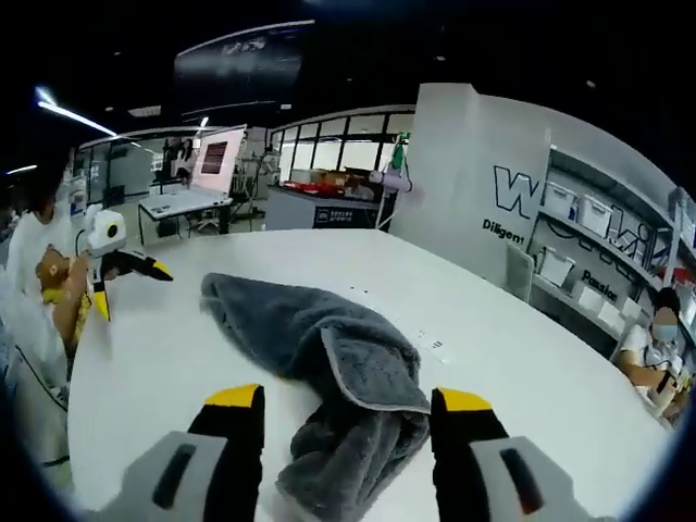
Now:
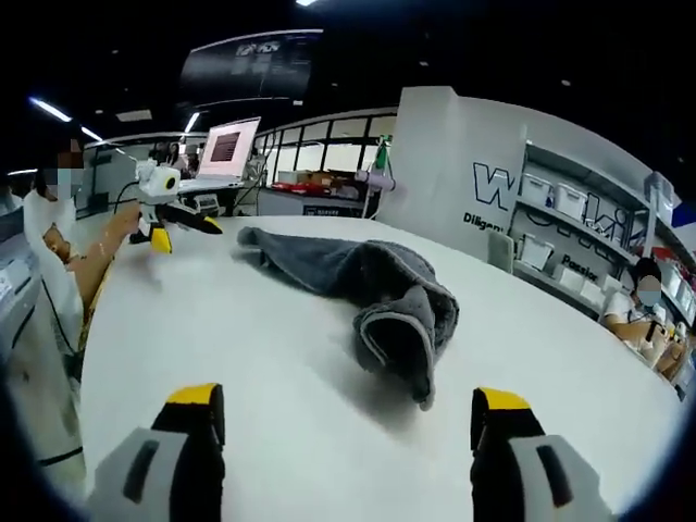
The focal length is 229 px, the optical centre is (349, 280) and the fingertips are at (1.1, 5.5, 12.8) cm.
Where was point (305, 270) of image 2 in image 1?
[262, 339]
